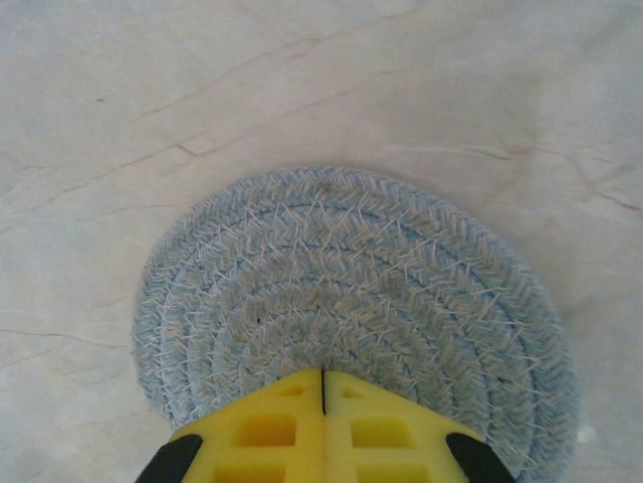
From this vantage point, how far off is the woven coaster at (352, 282)? Answer in a sentence. Its depth is about 8.7 centimeters.
What's the front-to-back distance from the surface at (562, 337) to the surface at (91, 349), relative to the camera? Tell me briefly. Something like 4.5 centimeters.
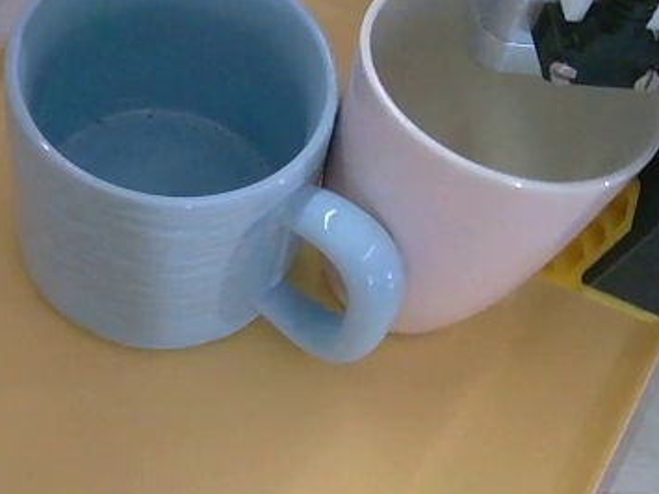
From this vantage point, how far off is the pale blue mug at (142, 247)? Answer in a sentence. Its depth is about 18.9 centimeters.
What's the front-to-back distance from the surface at (221, 259) to the surface at (361, 418), relative to the camera? Tell me briefly. Something like 5.0 centimeters.
